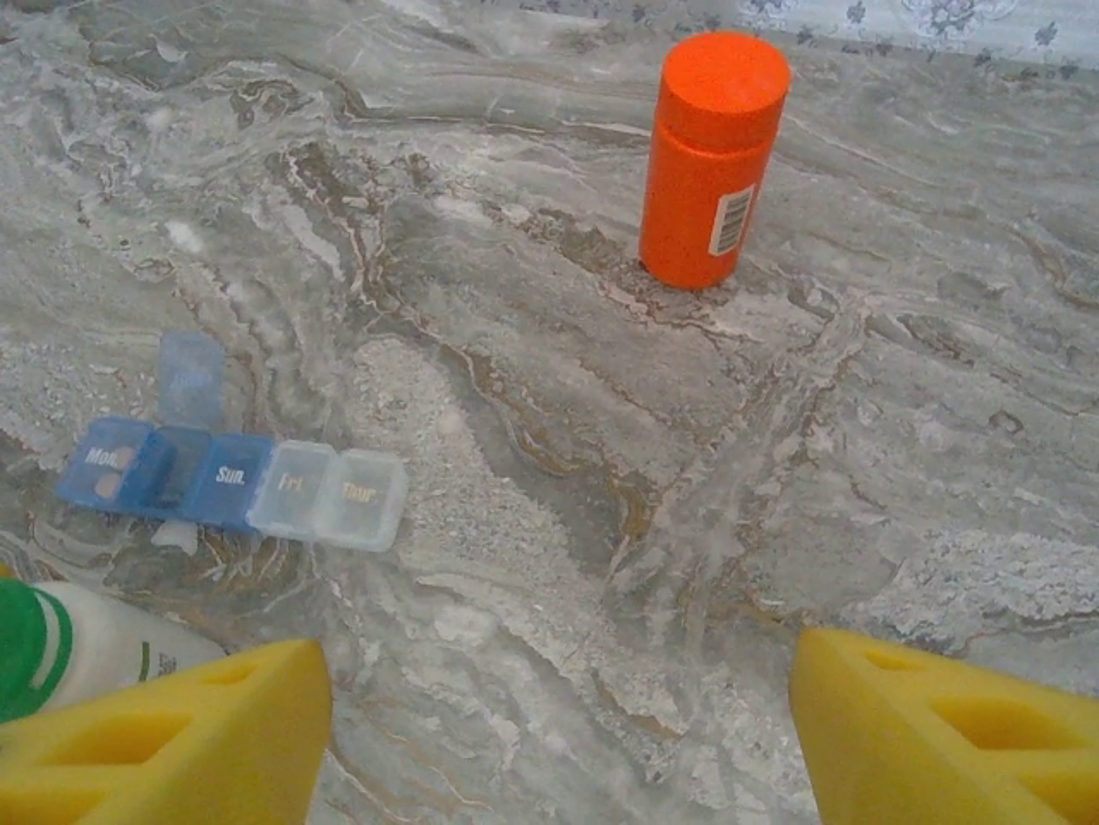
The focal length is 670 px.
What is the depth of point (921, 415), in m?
0.31
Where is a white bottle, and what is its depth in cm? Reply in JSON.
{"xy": [103, 645], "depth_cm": 18.7}
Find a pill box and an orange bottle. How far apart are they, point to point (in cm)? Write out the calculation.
Pill box: pixel (232, 482), depth ~ 27.8 cm
Orange bottle: pixel (710, 158), depth ~ 27.3 cm
Gap across the image ~ 23.7 cm
Depth gap = 27.8 - 27.3 = 0.5 cm
Total distance = sqrt(gap across the image**2 + depth gap**2) = sqrt(23.7**2 + 0.5**2) = 23.7 cm
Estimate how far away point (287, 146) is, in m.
0.41
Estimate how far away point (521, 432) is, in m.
0.31
